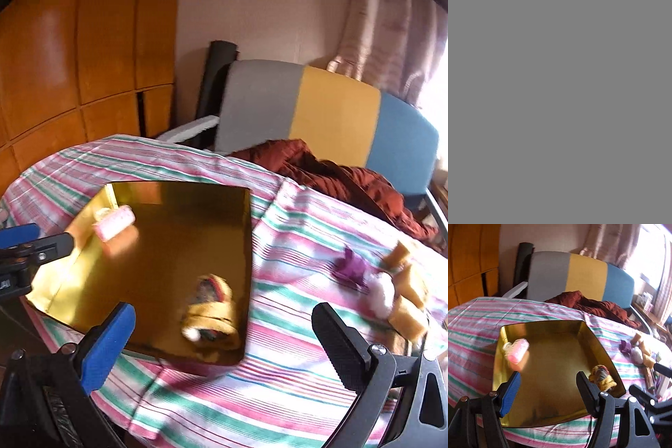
### Give me the depth of the rust-red garment located at (594, 307).
652 millimetres

### Depth to the little yellow striped plush toy located at (602, 377), please.
208 millimetres

### Distance of the chair located at (587, 275) from the lens?
883 millimetres

### What's the distance to the point at (550, 255) from the camera position?
814 millimetres

### what depth is the point at (627, 331) at
509 millimetres

### quick q: the gold tray located at (600, 351) under 120 millimetres from the cam?
No

### Which would the camera see as farther away: the pink hair roller located at (517, 352) or the point at (506, 281)?
The point at (506, 281)

